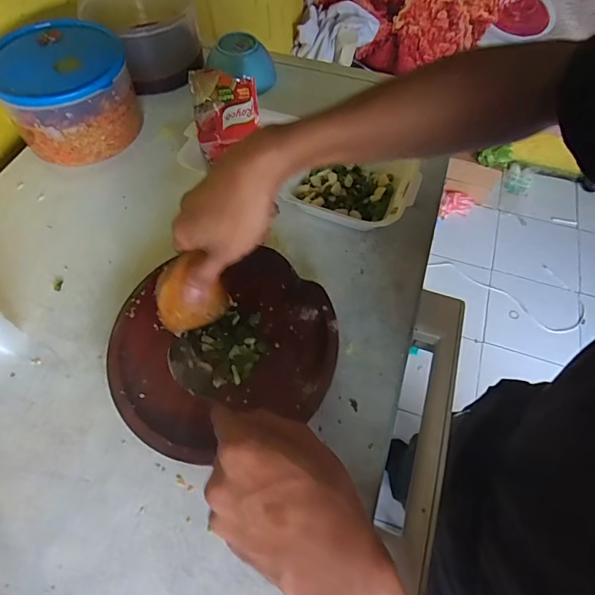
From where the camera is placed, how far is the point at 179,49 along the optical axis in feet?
1.829

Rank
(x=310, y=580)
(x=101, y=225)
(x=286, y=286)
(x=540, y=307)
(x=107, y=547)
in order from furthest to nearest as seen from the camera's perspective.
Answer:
(x=540, y=307) > (x=101, y=225) > (x=286, y=286) > (x=107, y=547) > (x=310, y=580)

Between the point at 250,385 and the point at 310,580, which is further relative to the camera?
the point at 250,385

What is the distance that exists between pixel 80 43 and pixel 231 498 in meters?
0.496

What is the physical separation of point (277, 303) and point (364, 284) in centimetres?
9.4

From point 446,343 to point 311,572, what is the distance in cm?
26.7

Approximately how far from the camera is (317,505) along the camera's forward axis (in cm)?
24.5

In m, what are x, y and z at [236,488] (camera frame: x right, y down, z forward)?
(-0.033, 0.103, 0.251)

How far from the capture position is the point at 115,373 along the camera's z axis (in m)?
0.368

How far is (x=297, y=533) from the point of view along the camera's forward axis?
0.240 meters

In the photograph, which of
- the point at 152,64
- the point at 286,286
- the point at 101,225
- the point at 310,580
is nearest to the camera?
the point at 310,580

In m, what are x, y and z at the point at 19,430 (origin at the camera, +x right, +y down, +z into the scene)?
(-0.231, 0.109, 0.374)

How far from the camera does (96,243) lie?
464mm

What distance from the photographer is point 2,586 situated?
0.327 m

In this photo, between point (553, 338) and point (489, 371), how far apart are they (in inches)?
9.61

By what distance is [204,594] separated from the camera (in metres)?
0.325

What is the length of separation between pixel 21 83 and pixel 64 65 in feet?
0.157

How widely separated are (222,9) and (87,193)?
2.988ft

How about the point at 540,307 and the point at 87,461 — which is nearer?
the point at 87,461

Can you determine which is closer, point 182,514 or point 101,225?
point 182,514

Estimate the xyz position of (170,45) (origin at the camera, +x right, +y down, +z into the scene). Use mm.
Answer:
(-169, -335, 544)

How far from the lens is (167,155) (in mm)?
520

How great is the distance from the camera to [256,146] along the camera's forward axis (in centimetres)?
27.9
